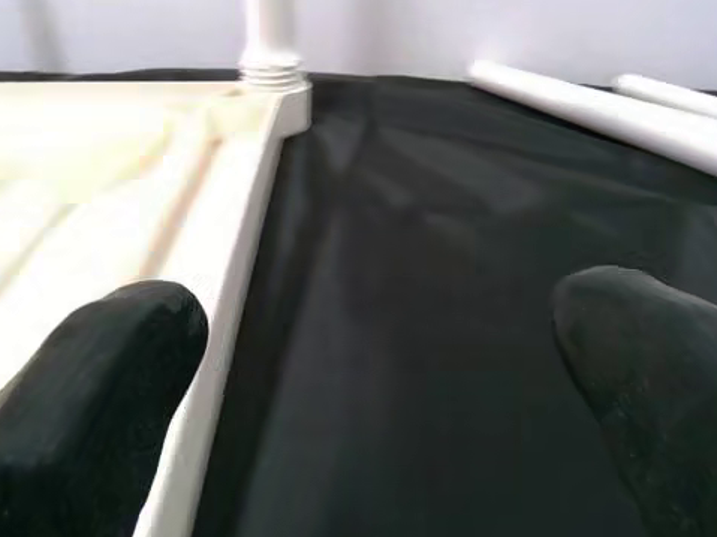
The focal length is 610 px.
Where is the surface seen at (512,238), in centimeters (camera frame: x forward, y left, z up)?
(31.3, -7.9, 1.6)

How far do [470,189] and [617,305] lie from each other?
0.289 metres

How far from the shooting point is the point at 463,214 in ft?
1.109

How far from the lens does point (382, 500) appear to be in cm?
17.9

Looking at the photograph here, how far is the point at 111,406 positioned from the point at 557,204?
314 mm

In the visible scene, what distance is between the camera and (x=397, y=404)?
213 millimetres

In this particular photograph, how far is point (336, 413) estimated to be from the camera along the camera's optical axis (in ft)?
0.690

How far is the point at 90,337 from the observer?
73mm

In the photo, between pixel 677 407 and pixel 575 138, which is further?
pixel 575 138

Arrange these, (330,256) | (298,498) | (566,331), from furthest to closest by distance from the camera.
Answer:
1. (330,256)
2. (298,498)
3. (566,331)

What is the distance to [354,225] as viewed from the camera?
1.079ft

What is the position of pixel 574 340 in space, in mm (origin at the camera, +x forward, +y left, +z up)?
(93, -32, -11)

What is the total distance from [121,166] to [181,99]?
0.124 m

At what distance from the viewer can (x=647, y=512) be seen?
0.078 m

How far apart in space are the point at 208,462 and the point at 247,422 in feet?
0.066

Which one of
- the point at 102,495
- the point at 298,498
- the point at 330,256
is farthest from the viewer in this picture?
the point at 330,256

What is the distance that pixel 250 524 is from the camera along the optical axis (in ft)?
0.569

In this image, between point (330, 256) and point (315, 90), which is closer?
point (330, 256)

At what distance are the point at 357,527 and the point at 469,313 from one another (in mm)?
112

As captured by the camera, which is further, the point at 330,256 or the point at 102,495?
the point at 330,256

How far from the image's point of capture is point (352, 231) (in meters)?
0.322

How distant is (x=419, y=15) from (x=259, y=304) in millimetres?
415

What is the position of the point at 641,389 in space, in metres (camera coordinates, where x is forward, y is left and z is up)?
(0.078, -0.035, -0.015)
